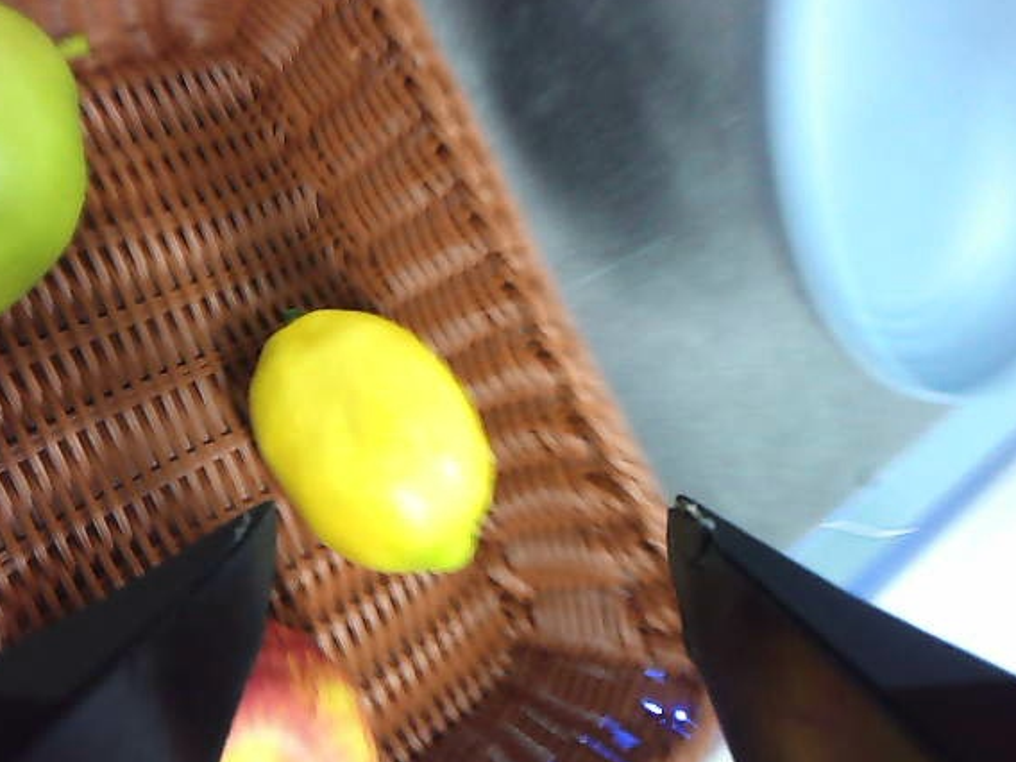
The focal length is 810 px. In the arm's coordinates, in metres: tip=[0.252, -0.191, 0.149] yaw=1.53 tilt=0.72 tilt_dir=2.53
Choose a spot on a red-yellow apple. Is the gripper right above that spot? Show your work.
Red-yellow apple: at (303, 719)
Spot straight below the gripper: (336, 535)
Offset right in the image ≈ -0.010 m
Offset up in the image ≈ -0.038 m
Image right, in the arm's axes = (cos(yaw), sin(yaw)) = (cos(1.53), sin(1.53)) = (0.041, 0.999)
Image up, in the arm's axes = (-sin(yaw), cos(yaw)) = (-0.999, 0.041)
Move = offset right · image right + offset up · image up = -0.010 · (0.041, 0.999) + (-0.038) · (-0.999, 0.041) = (0.038, -0.012) m
New position = tip + move = (0.252, -0.191) + (0.038, -0.012) = (0.290, -0.203) m
Distance to move = √(0.038² + (-0.012)²) = 0.040 m
Lined up (within 0.02 m)? 0.040 ≥ 0.02, so no
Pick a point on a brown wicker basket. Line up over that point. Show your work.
Brown wicker basket: at (177, 201)
Spot straight below the gripper: (336, 535)
Offset right in the image ≈ -0.040 m
Offset up in the image ≈ 0.098 m
Image right, in the arm's axes = (cos(yaw), sin(yaw)) = (cos(1.53), sin(1.53)) = (0.041, 0.999)
Image up, in the arm's axes = (-sin(yaw), cos(yaw)) = (-0.999, 0.041)
Move = offset right · image right + offset up · image up = -0.040 · (0.041, 0.999) + 0.098 · (-0.999, 0.041) = (-0.100, -0.036) m
New position = tip + move = (0.252, -0.191) + (-0.100, -0.036) = (0.152, -0.227) m
Distance to move = √((-0.100)² + (-0.036)²) = 0.106 m
Lined up before moving (within 0.02 m)? 0.106 ≥ 0.02, so no
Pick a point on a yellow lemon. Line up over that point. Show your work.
Yellow lemon: at (374, 439)
Spot straight below the gripper: (336, 535)
Offset right in the image ≈ 0.006 m
Offset up in the image ≈ 0.023 m
Image right, in the arm's axes = (cos(yaw), sin(yaw)) = (cos(1.53), sin(1.53)) = (0.041, 0.999)
Image up, in the arm's axes = (-sin(yaw), cos(yaw)) = (-0.999, 0.041)
Move = offset right · image right + offset up · image up = 0.006 · (0.041, 0.999) + 0.023 · (-0.999, 0.041) = (-0.023, 0.007) m
New position = tip + move = (0.252, -0.191) + (-0.023, 0.007) = (0.229, -0.184) m
Distance to move = √((-0.023)² + 0.007²) = 0.024 m
Lined up before moving (within 0.02 m)? 0.024 ≥ 0.02, so no
